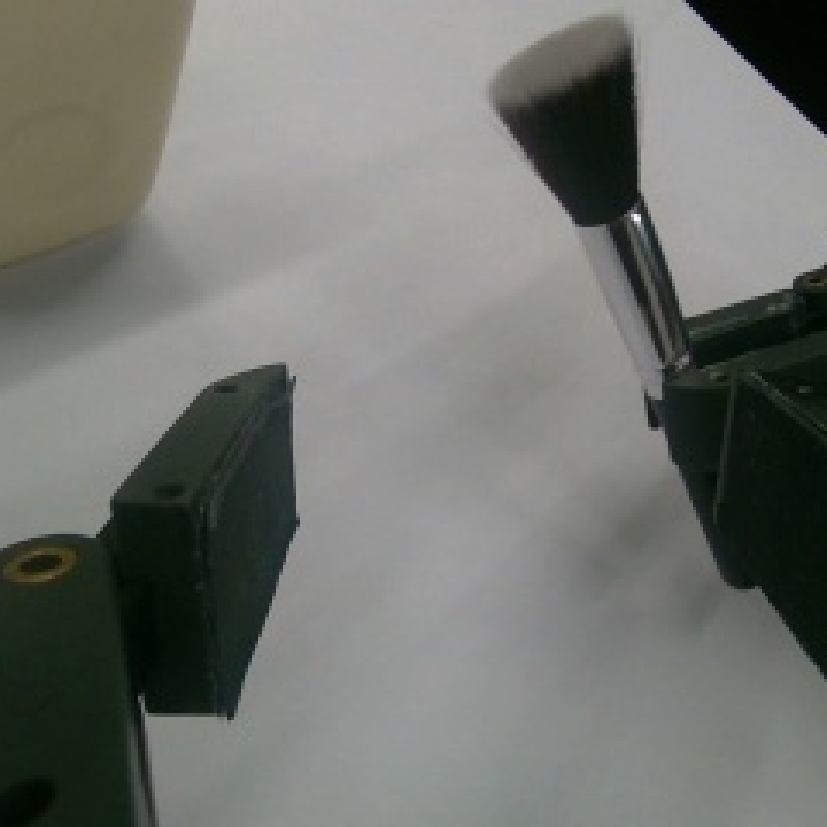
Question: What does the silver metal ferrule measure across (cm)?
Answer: 1.2

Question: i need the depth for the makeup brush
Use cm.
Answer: 12.7

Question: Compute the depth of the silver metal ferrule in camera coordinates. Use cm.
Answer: 14.4

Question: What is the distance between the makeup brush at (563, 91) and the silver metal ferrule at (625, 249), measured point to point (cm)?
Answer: 3.2

